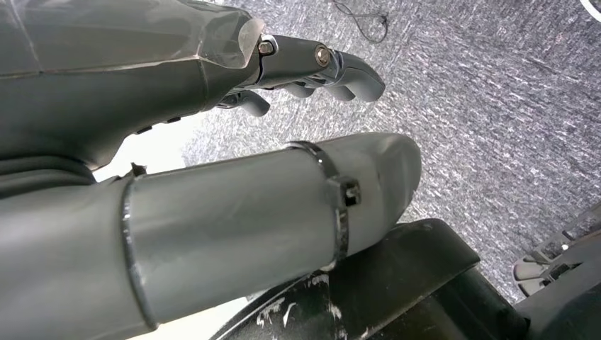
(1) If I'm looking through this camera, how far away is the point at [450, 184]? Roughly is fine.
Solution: 38 cm.
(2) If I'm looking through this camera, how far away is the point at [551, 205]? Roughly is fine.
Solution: 31 cm.
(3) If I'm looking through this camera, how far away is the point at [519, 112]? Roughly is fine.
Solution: 32 cm.
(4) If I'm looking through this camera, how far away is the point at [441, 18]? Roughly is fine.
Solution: 37 cm.
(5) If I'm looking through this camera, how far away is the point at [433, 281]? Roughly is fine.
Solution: 6 cm.
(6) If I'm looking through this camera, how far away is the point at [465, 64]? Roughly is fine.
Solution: 35 cm.
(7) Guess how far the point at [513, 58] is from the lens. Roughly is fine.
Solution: 32 cm.
